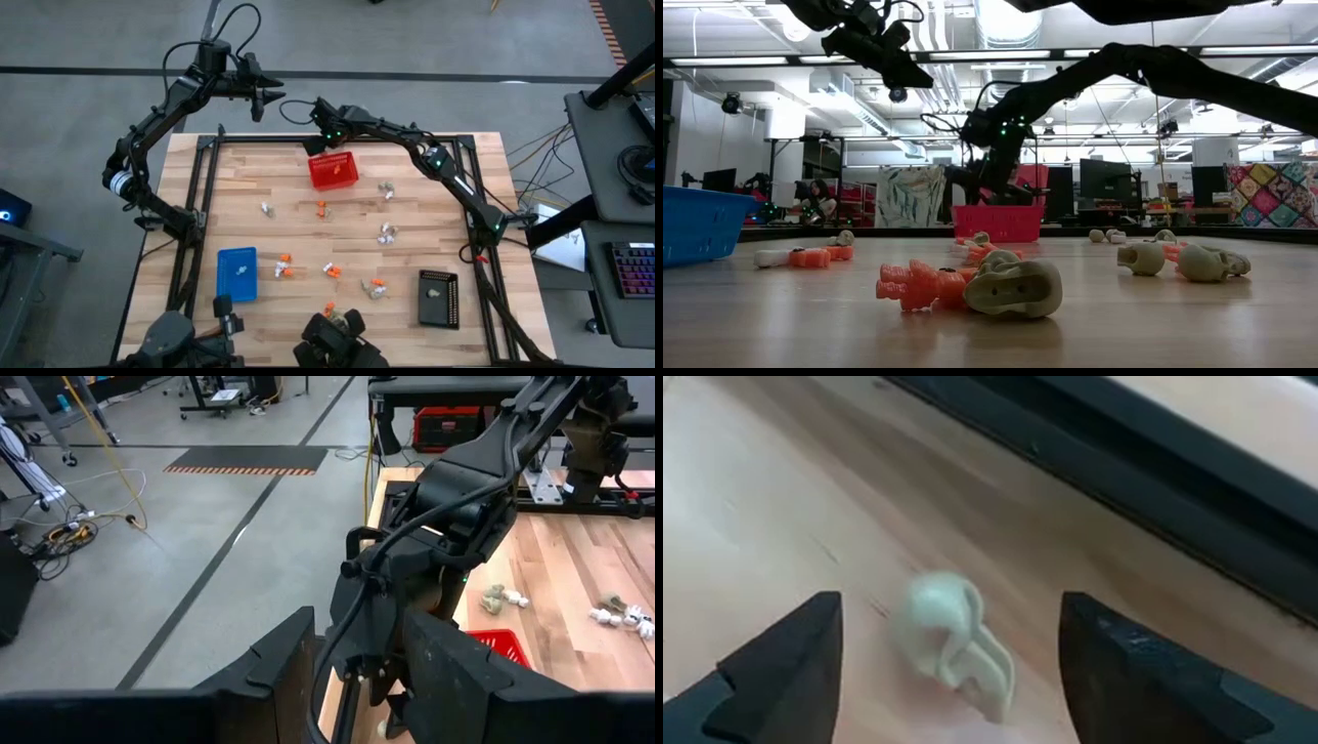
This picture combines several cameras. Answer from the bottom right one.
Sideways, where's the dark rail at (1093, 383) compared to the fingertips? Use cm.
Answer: right 2.4 centimeters
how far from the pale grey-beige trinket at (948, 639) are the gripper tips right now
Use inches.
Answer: 0.7 inches
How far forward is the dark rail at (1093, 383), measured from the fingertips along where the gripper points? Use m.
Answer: 0.018 meters
